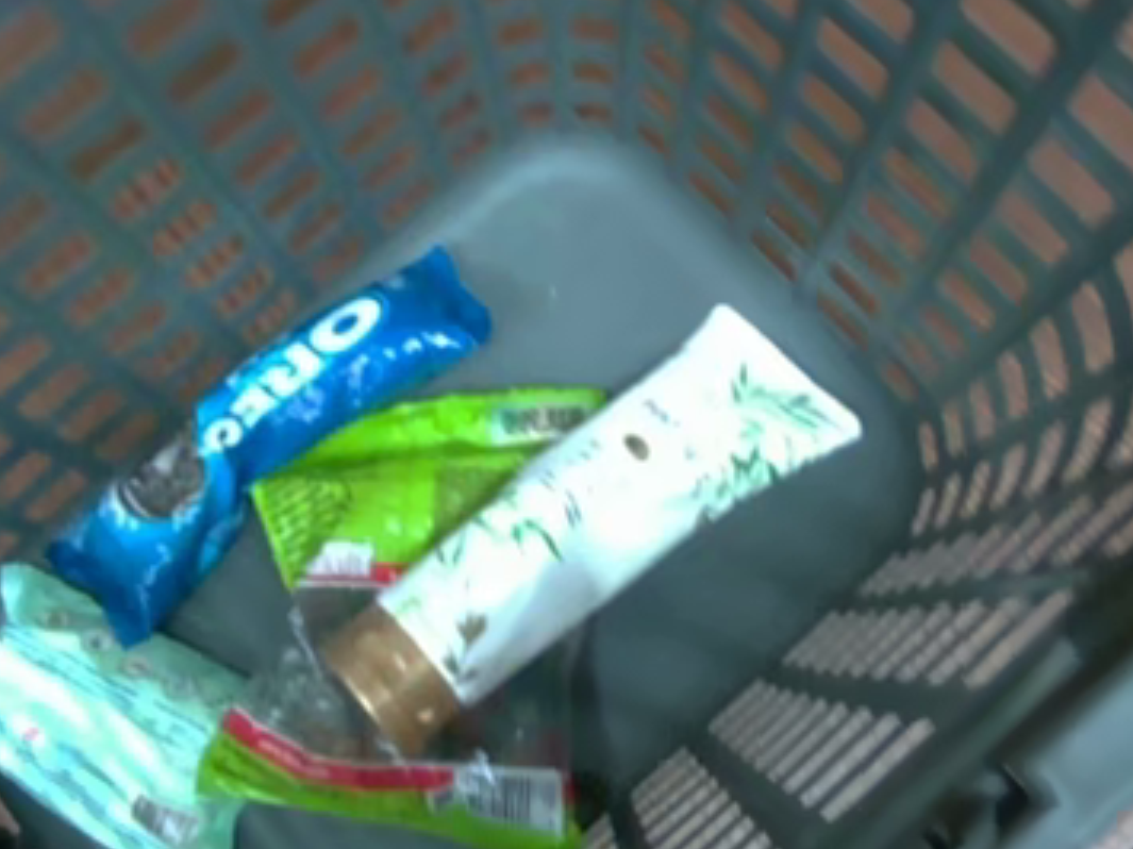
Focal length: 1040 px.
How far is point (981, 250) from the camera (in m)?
0.29
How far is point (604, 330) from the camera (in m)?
0.43
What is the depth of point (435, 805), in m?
0.37
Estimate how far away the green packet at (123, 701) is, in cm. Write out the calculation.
Actual size ≈ 7.5 cm
Edges: (59, 814), (161, 637)
Size in pixels = √((161 − 59)² + (814 − 637)²) = 204 px
Distance from the camera = focal length × actual size ÷ size in pixels = 1040 × 7.5 ÷ 204 = 38.2 cm
